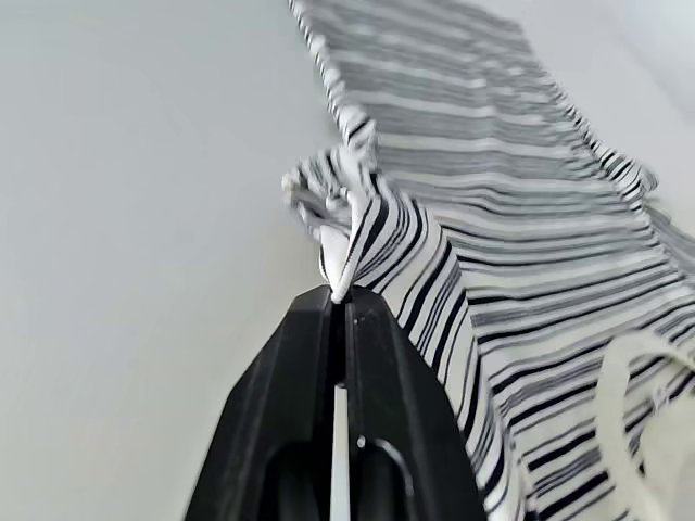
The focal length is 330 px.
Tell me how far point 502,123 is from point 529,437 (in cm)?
24.9

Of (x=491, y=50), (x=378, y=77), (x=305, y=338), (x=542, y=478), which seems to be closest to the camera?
(x=305, y=338)

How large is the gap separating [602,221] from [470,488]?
319mm

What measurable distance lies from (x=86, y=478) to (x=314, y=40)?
0.868 feet

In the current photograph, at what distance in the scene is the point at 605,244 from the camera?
0.27 metres

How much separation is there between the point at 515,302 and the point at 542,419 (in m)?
0.07

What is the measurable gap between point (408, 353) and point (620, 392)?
0.22 metres

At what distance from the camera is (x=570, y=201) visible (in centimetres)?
27.9

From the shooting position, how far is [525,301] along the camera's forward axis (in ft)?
0.69

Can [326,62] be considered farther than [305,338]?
Yes

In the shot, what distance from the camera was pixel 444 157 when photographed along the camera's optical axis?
23.4 cm

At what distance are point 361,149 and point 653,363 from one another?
0.824ft

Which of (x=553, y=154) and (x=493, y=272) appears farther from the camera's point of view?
(x=553, y=154)

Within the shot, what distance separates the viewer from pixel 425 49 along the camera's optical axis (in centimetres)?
28.5

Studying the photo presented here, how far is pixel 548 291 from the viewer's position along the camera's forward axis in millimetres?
222

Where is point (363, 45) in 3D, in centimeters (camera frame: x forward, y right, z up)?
(24.9, 0.9, 17.6)

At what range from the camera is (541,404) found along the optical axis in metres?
0.18

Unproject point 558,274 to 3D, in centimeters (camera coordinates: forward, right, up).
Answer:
(23.4, 14.7, 0.3)

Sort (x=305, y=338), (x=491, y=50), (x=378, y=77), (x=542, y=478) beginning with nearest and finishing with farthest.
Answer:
(x=305, y=338)
(x=542, y=478)
(x=378, y=77)
(x=491, y=50)

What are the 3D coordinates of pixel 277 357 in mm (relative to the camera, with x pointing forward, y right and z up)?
(63, -14, -15)

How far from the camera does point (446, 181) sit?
22.4 centimetres

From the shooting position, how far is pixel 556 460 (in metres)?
0.17

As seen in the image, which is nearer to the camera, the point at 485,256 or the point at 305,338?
the point at 305,338
